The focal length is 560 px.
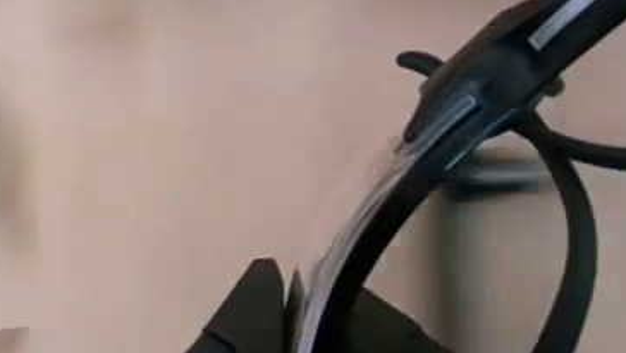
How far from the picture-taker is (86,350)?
6.69 inches

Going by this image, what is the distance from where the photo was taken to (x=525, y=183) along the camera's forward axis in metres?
0.171

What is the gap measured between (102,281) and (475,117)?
0.138 meters

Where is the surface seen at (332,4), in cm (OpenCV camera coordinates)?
(0.5, -5.4, 18.1)

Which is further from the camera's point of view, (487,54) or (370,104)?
(370,104)

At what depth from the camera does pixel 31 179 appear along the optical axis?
0.178 meters

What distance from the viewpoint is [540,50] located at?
74 millimetres

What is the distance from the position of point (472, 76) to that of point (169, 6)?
0.135m

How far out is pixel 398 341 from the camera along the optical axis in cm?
7.3

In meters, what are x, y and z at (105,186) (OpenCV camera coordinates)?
(-0.068, 0.003, 0.176)

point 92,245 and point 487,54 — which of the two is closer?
point 487,54

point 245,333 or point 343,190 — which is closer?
point 245,333

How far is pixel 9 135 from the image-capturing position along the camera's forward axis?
180 millimetres

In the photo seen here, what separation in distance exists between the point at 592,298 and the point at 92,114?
161 mm

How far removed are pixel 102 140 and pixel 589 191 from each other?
0.148 m

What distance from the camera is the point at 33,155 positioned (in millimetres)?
179

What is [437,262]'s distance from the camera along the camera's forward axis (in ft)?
0.554
